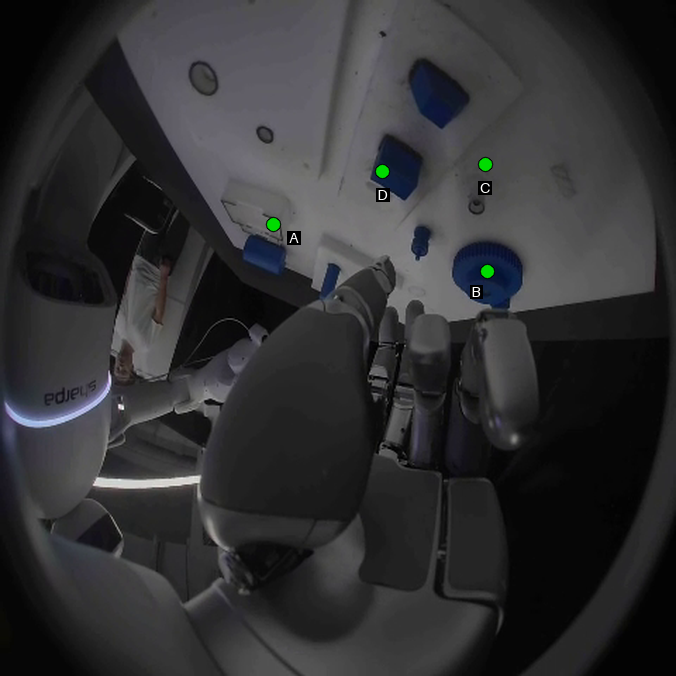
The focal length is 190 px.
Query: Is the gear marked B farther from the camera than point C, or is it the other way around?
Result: My answer is the gear marked B.
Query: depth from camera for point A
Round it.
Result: It's 18 cm away.
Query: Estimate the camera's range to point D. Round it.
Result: 8 cm, roughly.
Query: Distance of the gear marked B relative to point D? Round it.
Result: Best guess: 11 cm.
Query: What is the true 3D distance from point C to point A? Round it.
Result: Around 18 cm, point to point.
